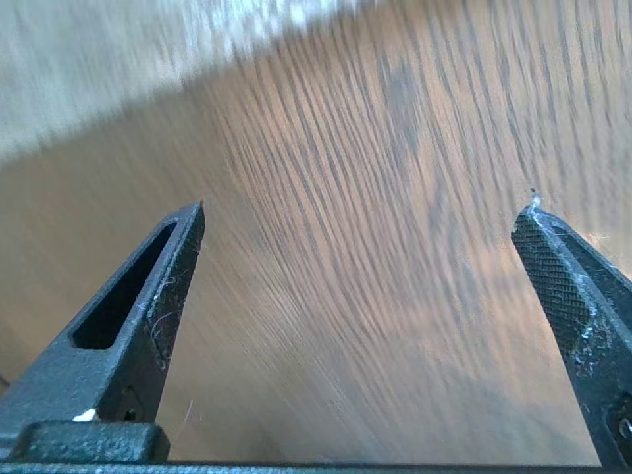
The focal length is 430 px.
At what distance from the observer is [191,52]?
221 millimetres

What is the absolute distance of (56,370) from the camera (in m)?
0.070

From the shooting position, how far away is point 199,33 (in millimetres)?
213

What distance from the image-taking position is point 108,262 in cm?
38.0
